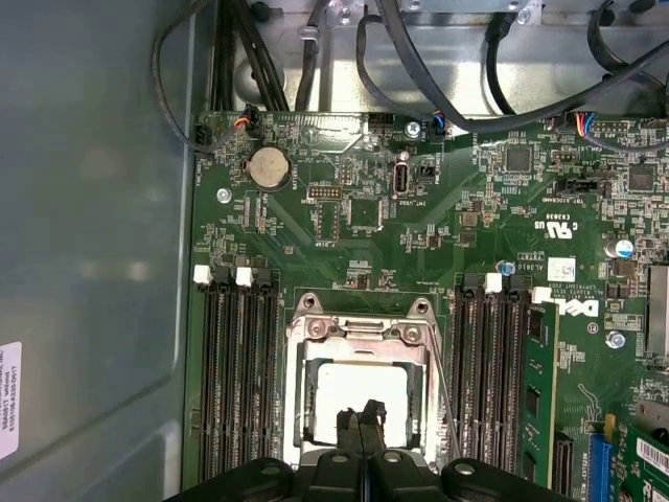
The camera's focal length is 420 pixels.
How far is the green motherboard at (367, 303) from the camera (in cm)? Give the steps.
True span ≈ 22.6 cm
Endpoints: (189, 298), (646, 312)
Span in pixels = √((646 - 189)² + (312 - 298)²) = 457 px
Distance from the camera = focal length · true span / span in pixels = 420 · 22.6 / 457 = 20.8 cm
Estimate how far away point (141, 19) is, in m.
0.166
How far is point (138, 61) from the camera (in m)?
0.165
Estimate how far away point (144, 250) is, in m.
0.176
